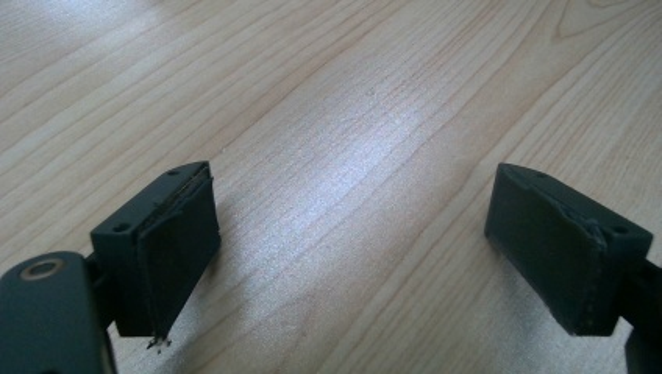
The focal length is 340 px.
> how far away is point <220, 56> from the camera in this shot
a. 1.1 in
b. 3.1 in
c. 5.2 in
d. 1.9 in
c. 5.2 in
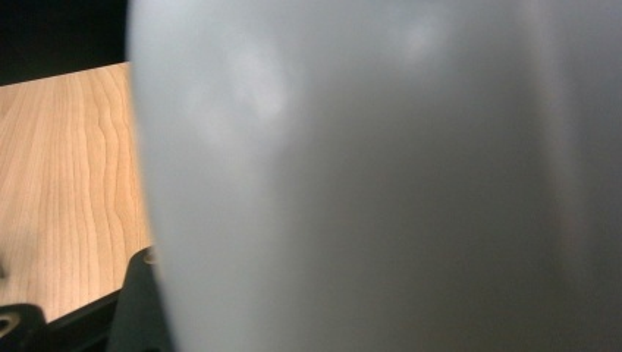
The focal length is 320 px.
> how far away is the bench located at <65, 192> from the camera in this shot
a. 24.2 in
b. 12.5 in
b. 12.5 in
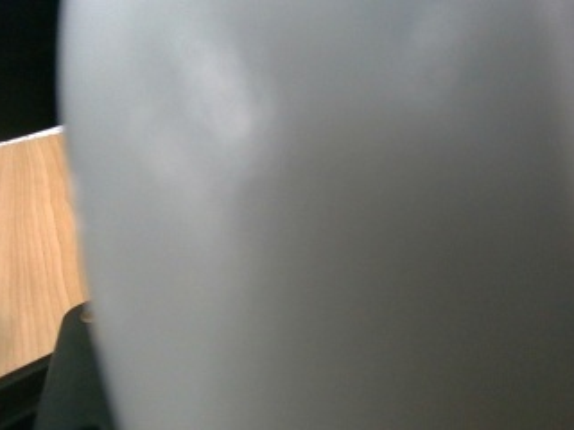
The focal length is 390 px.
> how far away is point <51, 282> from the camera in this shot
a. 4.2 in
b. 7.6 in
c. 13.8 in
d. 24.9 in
c. 13.8 in
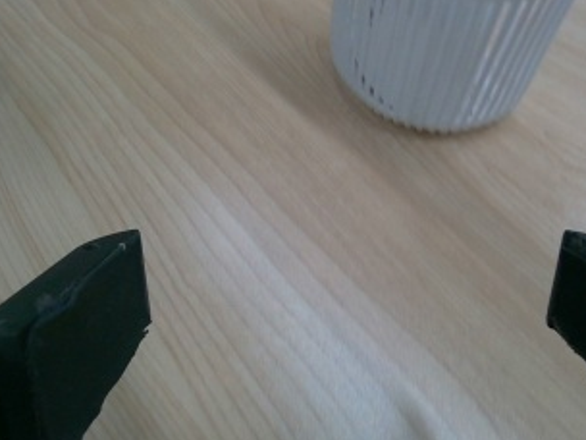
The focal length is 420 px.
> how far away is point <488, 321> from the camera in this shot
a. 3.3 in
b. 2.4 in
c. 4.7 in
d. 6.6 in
d. 6.6 in
